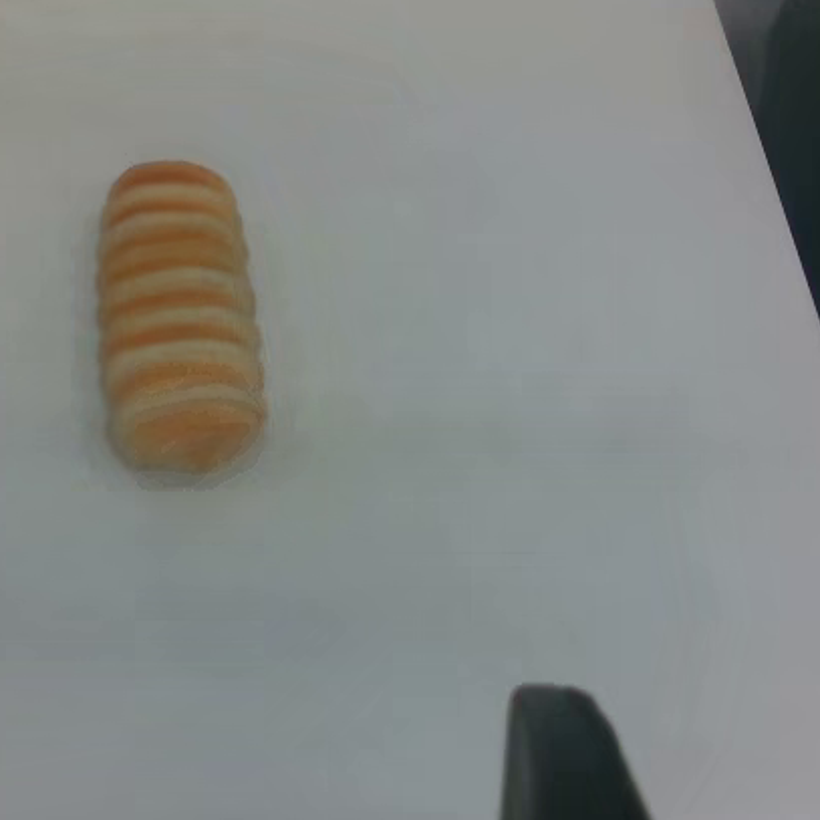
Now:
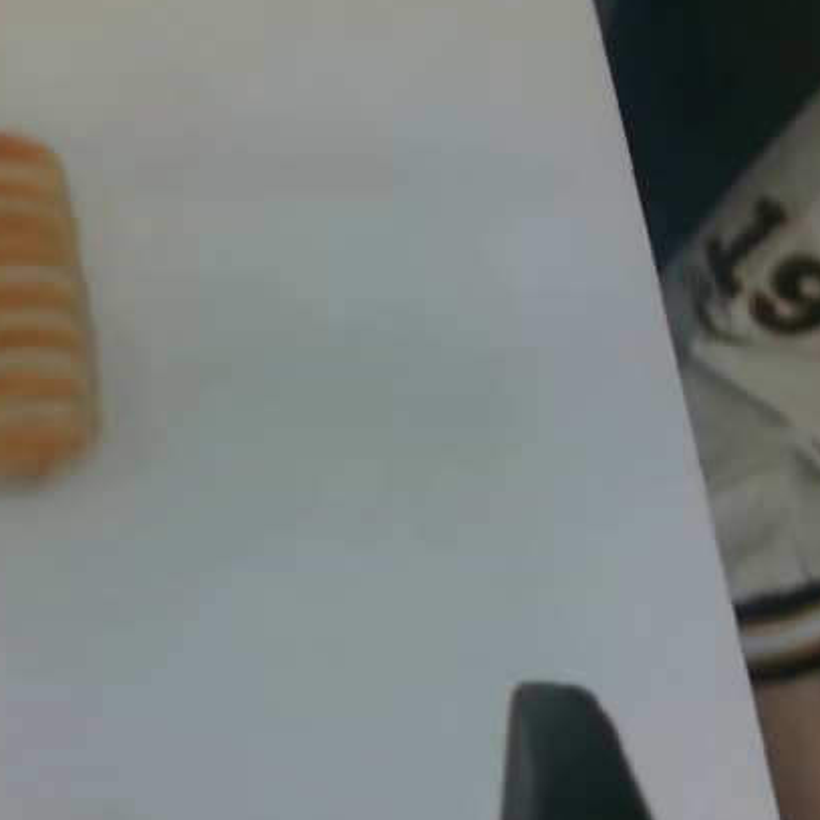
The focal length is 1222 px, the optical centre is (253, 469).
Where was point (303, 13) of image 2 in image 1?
[458, 86]
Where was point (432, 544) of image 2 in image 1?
[592, 553]
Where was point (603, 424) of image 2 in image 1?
[768, 448]
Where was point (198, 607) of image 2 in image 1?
[352, 598]
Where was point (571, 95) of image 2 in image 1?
[721, 156]
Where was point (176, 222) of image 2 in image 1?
[336, 257]
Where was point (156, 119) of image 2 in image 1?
[319, 171]
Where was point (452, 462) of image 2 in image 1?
[611, 477]
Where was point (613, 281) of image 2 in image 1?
[772, 318]
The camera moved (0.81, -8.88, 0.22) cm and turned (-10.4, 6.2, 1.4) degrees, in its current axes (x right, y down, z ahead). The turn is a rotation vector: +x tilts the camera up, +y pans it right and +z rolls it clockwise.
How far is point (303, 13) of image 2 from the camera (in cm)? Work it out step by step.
In image 1: (458, 86)
Lens distortion: small
Corrected for the turn = (458, 86) rotated by (10.4, -6.2, -1.4) degrees = (321, -173)
Parallax in y = -173 - 13 = -186 px
Pixels from centre = -173 - 469 = -642 px
Depth = (focal length · move down - pixels from centre · move ahead) / parallax = (1222 · (-8.88) - (-642) · 0.22) / (-186) = (-10851.36 - (-141.24)) / (-186) = -10710.12 / (-186) = 57.6 cm
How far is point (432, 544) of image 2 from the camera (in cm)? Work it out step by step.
In image 1: (592, 553)
Lens distortion: small
Corrected for the turn = (592, 553) rotated by (10.4, -6.2, -1.4) degrees = (453, 324)
Parallax in y = 324 - 544 = -220 px
Pixels from centre = 324 - 469 = -145 px
Depth = (focal length · move down - pixels from centre · move ahead) / parallax = (1222 · (-8.88) - (-145) · 0.22) / (-220) = (-10851.36 - (-31.9)) / (-220) = -10819.46 / (-220) = 49.2 cm
